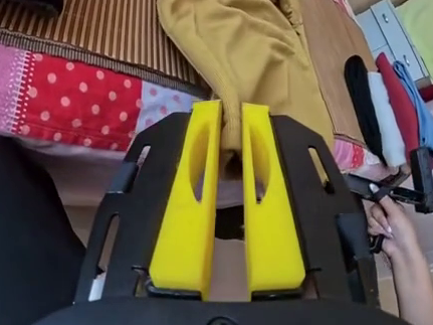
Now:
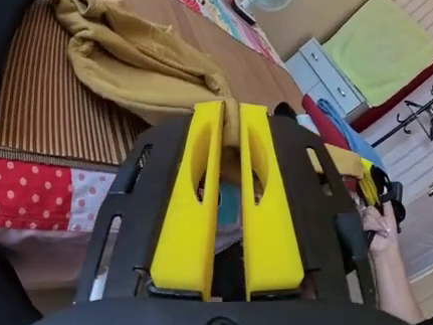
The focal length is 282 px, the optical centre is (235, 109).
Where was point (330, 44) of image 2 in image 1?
[403, 9]
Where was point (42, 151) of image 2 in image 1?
[111, 54]
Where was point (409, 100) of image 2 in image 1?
out of view
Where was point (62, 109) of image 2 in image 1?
[139, 12]
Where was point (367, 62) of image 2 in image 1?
out of view
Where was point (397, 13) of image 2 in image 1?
out of view
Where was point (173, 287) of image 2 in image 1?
on the gripper
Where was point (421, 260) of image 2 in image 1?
out of view
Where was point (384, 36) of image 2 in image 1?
out of view
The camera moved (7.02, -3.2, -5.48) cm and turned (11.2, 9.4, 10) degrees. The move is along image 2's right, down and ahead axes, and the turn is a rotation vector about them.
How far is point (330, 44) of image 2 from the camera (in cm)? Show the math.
Same point in image 1: (403, 9)
Lens distortion: too large to triangulate
Depth ≈ 295.7 cm
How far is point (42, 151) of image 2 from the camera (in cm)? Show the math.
Same point in image 1: (111, 54)
Lens distortion: too large to triangulate
Depth ≈ 32.8 cm
